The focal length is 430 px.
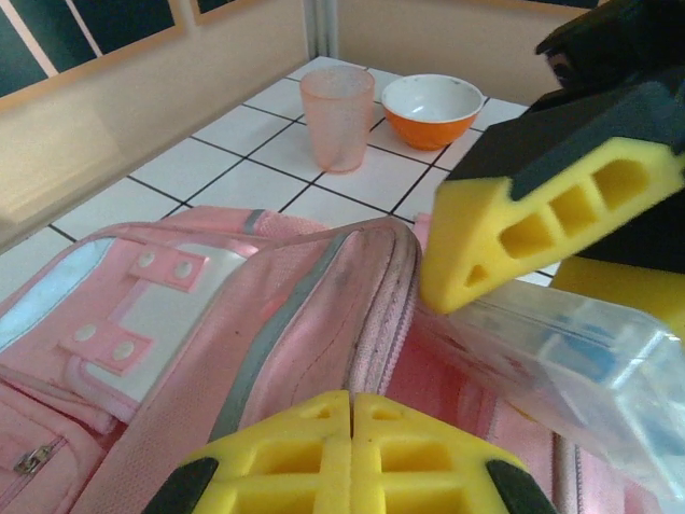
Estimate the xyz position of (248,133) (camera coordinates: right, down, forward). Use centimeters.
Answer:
(-12.3, -16.2, 55.7)

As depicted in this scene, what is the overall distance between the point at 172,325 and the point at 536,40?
23.40 inches

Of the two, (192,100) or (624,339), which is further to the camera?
(192,100)

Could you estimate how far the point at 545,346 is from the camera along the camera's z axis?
88 mm

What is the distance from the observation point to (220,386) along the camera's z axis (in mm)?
200

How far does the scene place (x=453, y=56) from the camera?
650 mm

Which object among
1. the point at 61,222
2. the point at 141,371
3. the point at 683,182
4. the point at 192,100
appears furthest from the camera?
the point at 192,100

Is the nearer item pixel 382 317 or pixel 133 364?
pixel 382 317

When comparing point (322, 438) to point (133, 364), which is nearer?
point (322, 438)

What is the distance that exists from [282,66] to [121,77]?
0.962 ft

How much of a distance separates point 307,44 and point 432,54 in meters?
0.224

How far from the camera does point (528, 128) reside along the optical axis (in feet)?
0.378

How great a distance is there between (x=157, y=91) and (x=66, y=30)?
0.387 feet

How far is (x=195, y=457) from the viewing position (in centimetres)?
6.3

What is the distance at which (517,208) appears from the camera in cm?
9.9

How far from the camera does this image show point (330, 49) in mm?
749

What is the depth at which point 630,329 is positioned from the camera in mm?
76

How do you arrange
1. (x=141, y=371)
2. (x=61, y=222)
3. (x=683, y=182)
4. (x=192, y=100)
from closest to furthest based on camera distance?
(x=683, y=182), (x=141, y=371), (x=61, y=222), (x=192, y=100)

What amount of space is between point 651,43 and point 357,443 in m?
0.123

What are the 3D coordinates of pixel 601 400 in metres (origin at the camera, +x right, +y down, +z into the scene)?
(0.048, 0.026, 0.078)

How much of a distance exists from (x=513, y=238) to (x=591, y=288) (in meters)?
0.040

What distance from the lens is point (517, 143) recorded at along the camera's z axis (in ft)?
0.367

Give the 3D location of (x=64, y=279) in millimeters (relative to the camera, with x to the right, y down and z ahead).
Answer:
(-196, 16, 297)
